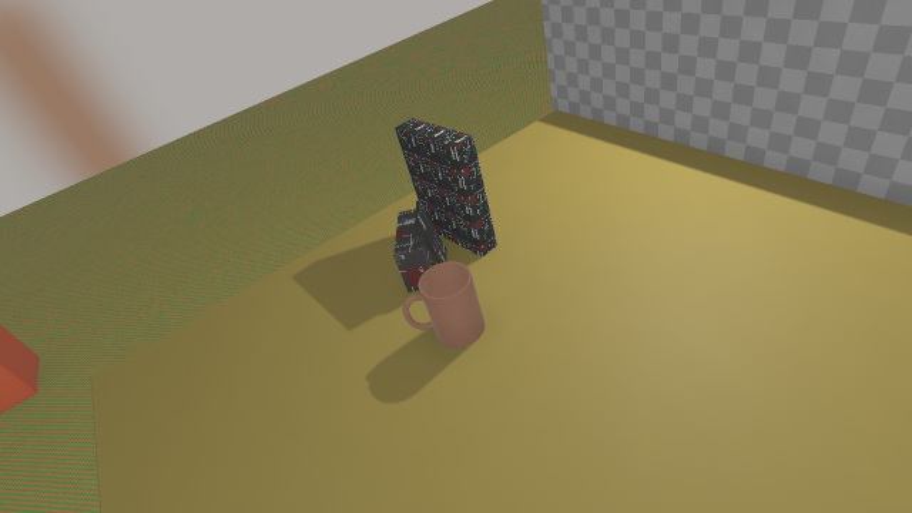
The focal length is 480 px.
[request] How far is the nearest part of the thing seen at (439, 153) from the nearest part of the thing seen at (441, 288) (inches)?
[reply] 5.1 inches
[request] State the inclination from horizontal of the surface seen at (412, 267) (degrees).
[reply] 90 deg
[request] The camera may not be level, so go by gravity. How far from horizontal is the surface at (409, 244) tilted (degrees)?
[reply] 0 deg
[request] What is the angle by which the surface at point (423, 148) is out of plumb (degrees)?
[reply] 0 deg
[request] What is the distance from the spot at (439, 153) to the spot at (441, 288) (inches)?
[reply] 8.8 inches
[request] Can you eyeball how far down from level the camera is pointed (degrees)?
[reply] 38 deg
